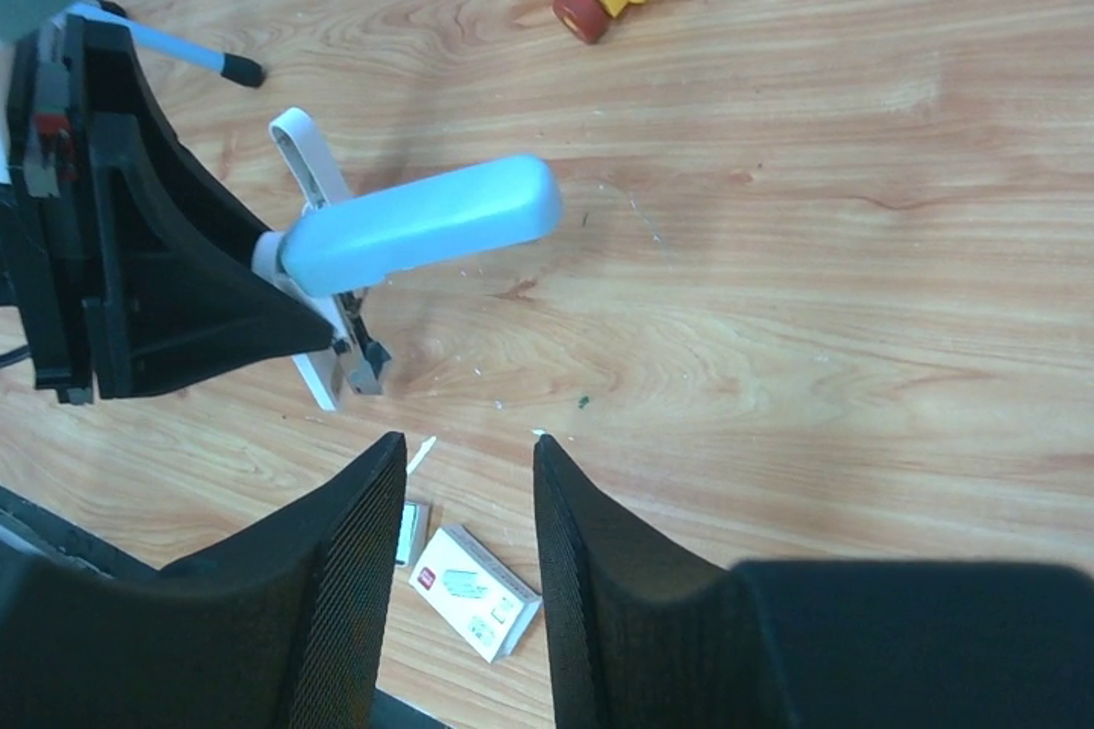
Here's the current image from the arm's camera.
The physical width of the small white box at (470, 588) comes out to 1.3 inches.
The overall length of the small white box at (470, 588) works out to 2.2 inches.
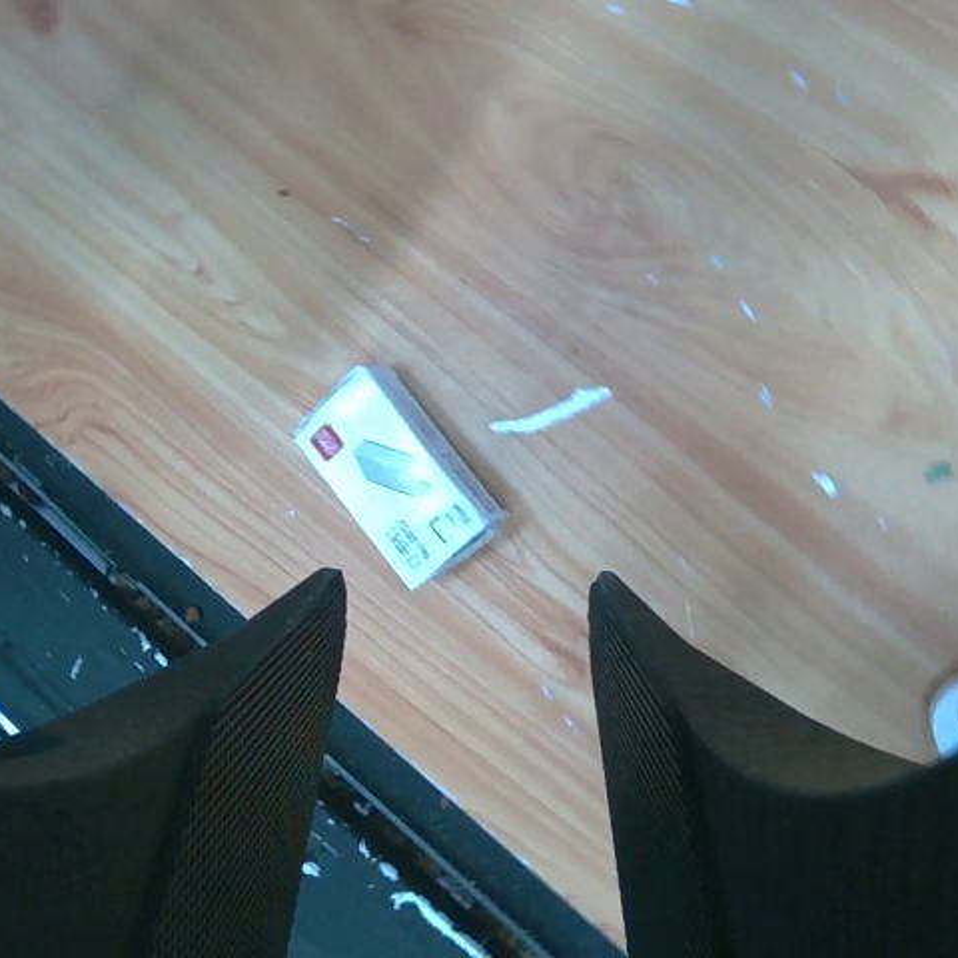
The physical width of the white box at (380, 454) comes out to 1.3 inches.
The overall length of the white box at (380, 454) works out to 2.2 inches.
